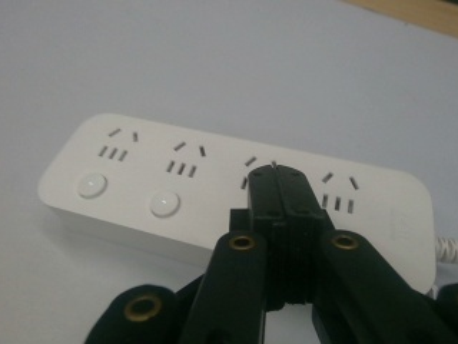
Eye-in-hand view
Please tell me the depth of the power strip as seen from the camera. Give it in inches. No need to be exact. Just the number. 6
